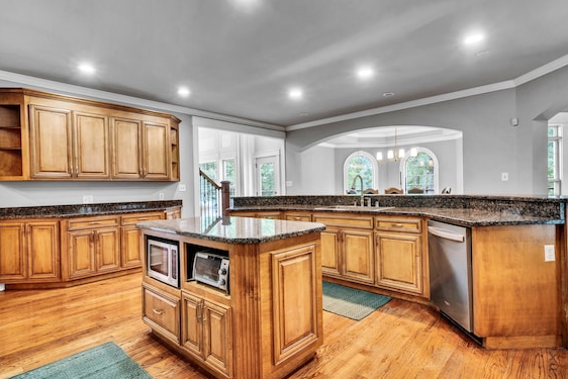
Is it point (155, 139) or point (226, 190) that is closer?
point (226, 190)

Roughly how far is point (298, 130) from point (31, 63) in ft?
14.3

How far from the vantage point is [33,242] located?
3548 mm

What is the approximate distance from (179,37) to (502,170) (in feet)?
13.7

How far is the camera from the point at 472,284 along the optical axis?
2187 mm

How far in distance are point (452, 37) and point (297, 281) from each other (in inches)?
101

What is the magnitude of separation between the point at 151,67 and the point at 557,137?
23.9 ft

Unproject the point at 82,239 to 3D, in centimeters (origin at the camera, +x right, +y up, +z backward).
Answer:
(-237, -58, -372)

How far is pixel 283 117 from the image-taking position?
587 cm

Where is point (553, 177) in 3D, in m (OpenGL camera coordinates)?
(5.39, 0.24, -5.91)

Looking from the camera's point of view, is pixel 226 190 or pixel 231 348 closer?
pixel 231 348

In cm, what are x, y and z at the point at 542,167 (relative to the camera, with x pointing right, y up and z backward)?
(325, 28, -371)

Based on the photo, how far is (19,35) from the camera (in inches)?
107

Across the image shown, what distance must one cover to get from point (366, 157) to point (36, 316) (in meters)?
8.65

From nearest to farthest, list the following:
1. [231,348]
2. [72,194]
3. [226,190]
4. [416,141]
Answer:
[231,348] → [226,190] → [72,194] → [416,141]

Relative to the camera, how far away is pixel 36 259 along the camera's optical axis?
3.56 m

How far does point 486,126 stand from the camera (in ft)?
13.3

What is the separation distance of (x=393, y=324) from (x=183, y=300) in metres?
1.66

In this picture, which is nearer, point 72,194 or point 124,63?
point 124,63

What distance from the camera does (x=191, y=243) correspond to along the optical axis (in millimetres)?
1960

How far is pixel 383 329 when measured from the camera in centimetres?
240

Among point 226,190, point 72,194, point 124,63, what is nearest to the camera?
point 226,190

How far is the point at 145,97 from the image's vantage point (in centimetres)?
447
